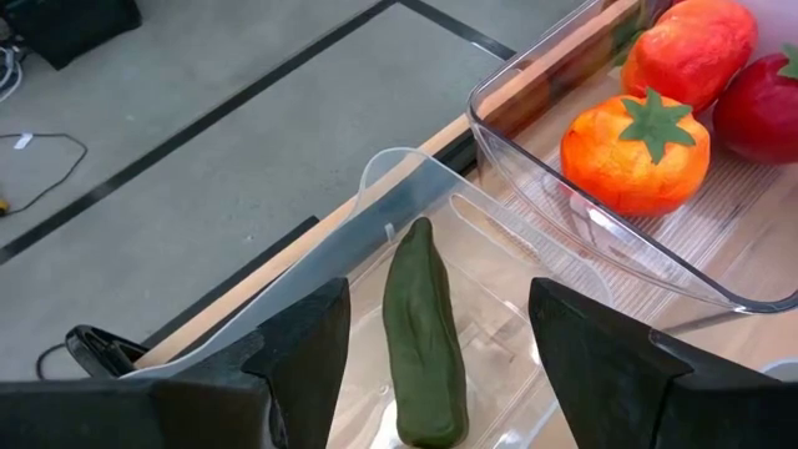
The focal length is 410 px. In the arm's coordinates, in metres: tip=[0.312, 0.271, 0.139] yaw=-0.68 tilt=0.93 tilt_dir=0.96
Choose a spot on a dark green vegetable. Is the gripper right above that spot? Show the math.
Dark green vegetable: at (424, 337)
Going straight down, the gripper lands at: (444, 384)
Gap right in the picture ≈ -0.009 m
Gap up in the picture ≈ 0.024 m
Picture right, in the arm's axes = (cos(yaw), sin(yaw)) = (cos(-0.68), sin(-0.68)) = (0.778, -0.629)
Picture up, in the arm's axes = (-sin(yaw), cos(yaw)) = (0.629, 0.778)
Move = gap right × picture right + gap up × picture up = -0.009 × (0.778, -0.629) + 0.024 × (0.629, 0.778) = (0.008, 0.024) m
Target = tip + move = (0.312, 0.271) + (0.008, 0.024) = (0.320, 0.295) m
Length of the move = √(0.008² + 0.024²) = 0.025 m
Lined up (within 0.02 m)? 0.025 ≥ 0.02, so no
